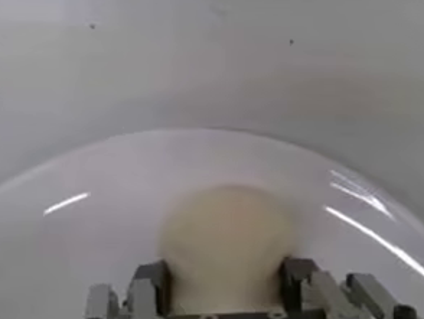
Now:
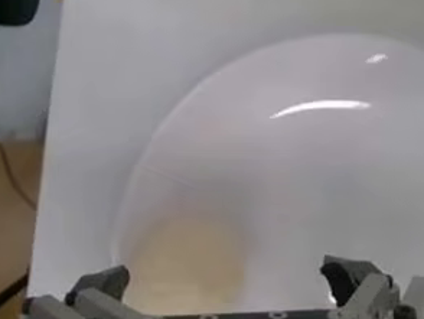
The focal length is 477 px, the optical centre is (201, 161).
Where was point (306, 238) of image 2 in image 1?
out of view
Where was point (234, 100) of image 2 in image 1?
[36, 216]
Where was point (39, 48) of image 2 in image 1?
out of view
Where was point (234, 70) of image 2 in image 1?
[34, 172]
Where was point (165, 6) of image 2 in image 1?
out of view
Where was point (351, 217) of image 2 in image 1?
out of view
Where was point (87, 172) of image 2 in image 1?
out of view
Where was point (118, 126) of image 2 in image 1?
out of view
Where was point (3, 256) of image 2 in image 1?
out of view
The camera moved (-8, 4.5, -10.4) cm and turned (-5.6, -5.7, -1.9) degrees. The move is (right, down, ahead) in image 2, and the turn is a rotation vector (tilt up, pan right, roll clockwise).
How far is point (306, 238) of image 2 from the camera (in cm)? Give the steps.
Match in image 1: out of view, so can't triangulate
Estimated depth ≈ 34.1 cm
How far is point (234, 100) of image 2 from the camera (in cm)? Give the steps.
Match in image 1: (36, 216)
Lens distortion: small
Corrected for the turn = (36, 216) rotated by (5.6, 5.7, 1.9) degrees = (87, 164)
Disparity in x = 87 − 234 = -147 px
Pixels from centre = 87 − 201 = -114 px
Depth = (focal length × move right − pixels from centre × move ahead) ÷ disparity = (477 × (-8) − (-114) × (-10.4)) ÷ (-147) = (-3816 − 1185.6) ÷ (-147) = -5001.6 ÷ (-147) = 34.0 cm
